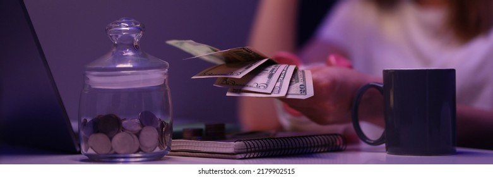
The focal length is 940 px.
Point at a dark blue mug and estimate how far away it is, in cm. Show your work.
Location: (415, 112)
Edge pixels: (353, 104), (455, 115)
Apparent size = sqrt((455 - 353)**2 + (115 - 104)**2) = 103 px
True size ~ 11.8 cm
Depth = focal length * true size / apparent size = 940 * 11.8 / 103 = 107.7 cm
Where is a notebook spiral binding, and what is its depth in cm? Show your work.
Location: (294, 145)
Edge pixels: (238, 140), (344, 141)
Apparent size = sqrt((344 - 238)**2 + (141 - 140)**2) = 106 px
True size ~ 12.5 cm
Depth = focal length * true size / apparent size = 940 * 12.5 / 106 = 110.8 cm
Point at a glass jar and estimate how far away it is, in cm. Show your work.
Location: (125, 101)
Edge pixels: (124, 160), (127, 18)
Apparent size = sqrt((127 - 124)**2 + (160 - 18)**2) = 142 px
True size ~ 16.2 cm
Depth = focal length * true size / apparent size = 940 * 16.2 / 142 = 107.2 cm
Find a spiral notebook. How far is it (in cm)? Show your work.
Location: (259, 146)
Edge pixels: (171, 150), (345, 143)
Apparent size = sqrt((345 - 171)**2 + (150 - 143)**2) = 174 px
True size ~ 20.3 cm
Depth = focal length * true size / apparent size = 940 * 20.3 / 174 = 109.7 cm
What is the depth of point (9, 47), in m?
1.152
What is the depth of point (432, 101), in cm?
107.9
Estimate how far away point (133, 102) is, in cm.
106.9
